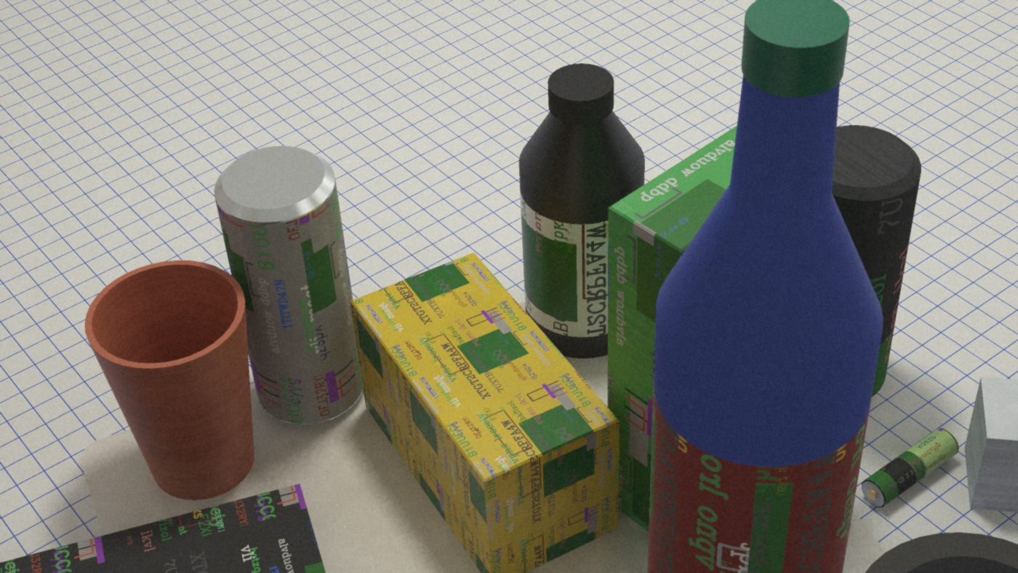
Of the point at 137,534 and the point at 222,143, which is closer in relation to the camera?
the point at 137,534

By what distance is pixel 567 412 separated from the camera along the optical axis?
648mm

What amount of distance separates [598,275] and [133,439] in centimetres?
23.7

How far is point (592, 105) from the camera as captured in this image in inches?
27.15

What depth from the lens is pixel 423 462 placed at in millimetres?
695

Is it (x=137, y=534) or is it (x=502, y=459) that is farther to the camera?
(x=137, y=534)

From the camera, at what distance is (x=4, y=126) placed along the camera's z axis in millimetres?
947

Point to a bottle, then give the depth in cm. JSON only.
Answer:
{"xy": [767, 330], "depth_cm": 48.8}

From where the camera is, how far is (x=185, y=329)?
2.338 feet

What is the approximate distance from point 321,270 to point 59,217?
259 mm

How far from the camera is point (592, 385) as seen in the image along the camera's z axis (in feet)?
2.49

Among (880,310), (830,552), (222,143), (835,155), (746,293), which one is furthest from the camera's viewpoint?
(222,143)

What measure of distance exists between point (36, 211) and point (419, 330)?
1.005 ft

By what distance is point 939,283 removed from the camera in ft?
2.65

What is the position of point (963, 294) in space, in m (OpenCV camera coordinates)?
(0.235, 0.004, 0.799)

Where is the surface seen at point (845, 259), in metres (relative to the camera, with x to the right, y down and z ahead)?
(0.107, -0.009, 0.491)

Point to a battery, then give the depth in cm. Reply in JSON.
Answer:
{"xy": [910, 467], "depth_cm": 69.5}

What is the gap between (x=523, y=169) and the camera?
721 millimetres

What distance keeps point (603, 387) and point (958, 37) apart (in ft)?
1.26
